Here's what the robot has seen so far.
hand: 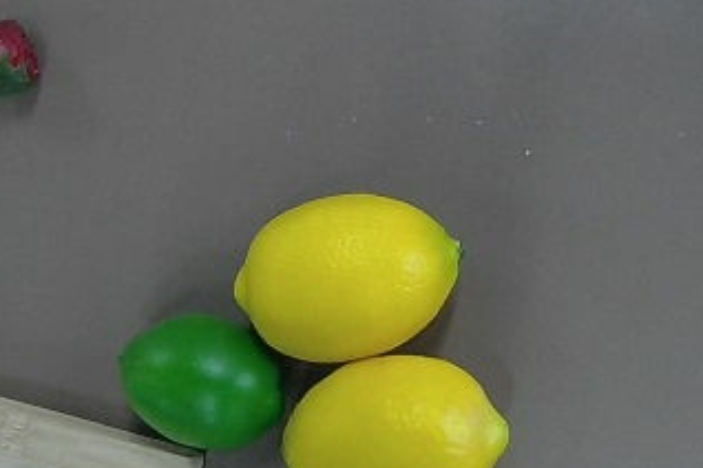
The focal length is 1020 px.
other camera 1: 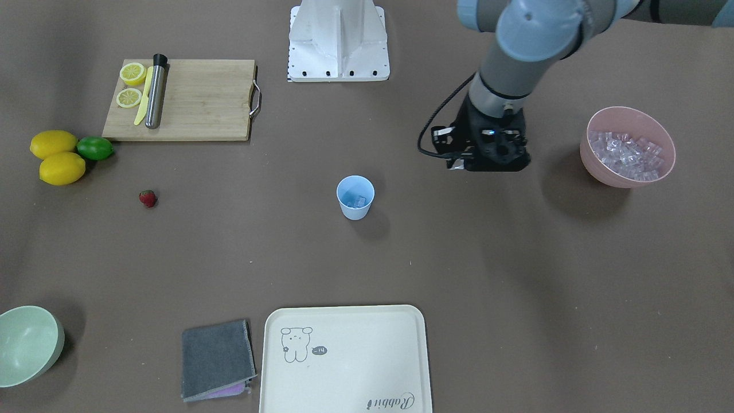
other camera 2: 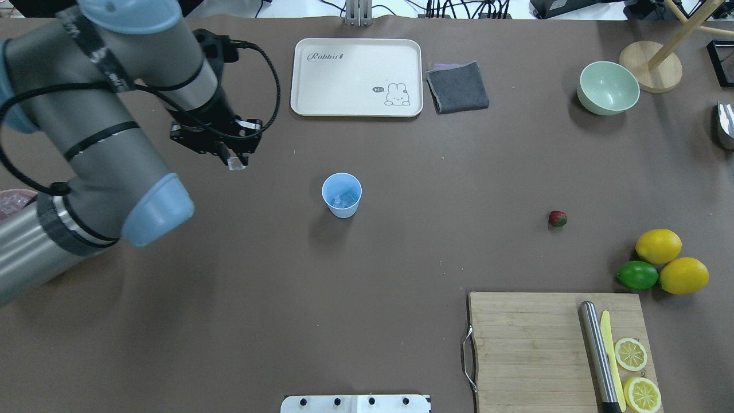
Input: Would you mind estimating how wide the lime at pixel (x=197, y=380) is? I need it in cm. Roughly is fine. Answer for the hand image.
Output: 6 centimeters
